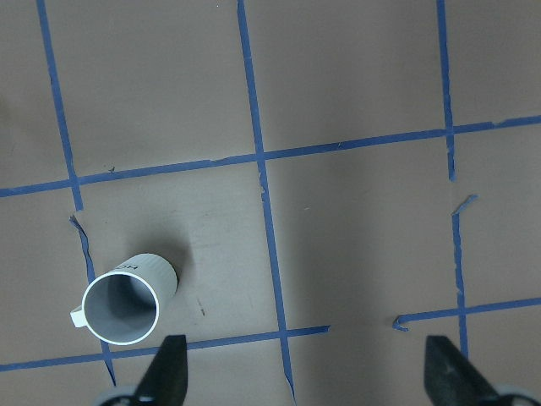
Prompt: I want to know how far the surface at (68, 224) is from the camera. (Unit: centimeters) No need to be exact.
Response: Roughly 51 cm.

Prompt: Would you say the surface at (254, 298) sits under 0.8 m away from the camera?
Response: yes

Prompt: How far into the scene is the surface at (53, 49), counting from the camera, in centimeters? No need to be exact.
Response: It's about 48 cm away.

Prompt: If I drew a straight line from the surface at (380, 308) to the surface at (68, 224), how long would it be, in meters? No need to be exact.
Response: That's roughly 0.42 m.

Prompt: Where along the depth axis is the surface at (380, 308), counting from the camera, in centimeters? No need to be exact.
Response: 52 cm.

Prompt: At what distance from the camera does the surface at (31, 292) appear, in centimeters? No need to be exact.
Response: Looks like 52 cm.

